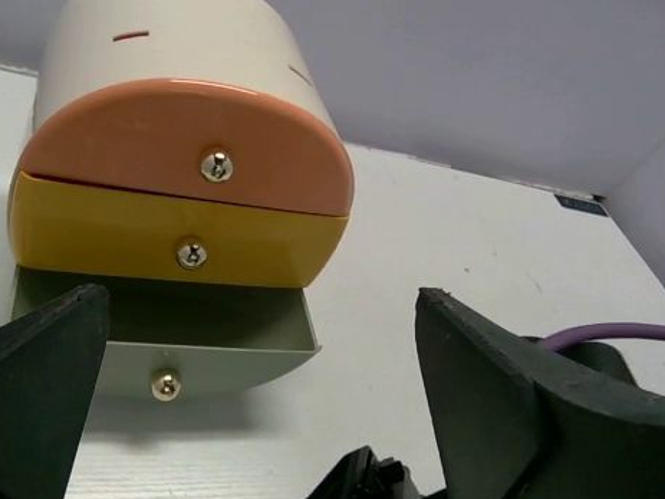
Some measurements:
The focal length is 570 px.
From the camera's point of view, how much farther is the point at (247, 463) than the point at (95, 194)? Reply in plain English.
Roughly 11.3 cm.
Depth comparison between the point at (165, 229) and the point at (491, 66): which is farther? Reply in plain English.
the point at (491, 66)
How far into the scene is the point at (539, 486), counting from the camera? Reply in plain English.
Its depth is about 8.1 cm.
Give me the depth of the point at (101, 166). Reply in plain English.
31.8 cm, roughly.
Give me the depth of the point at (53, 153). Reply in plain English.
It's 30.6 cm away.
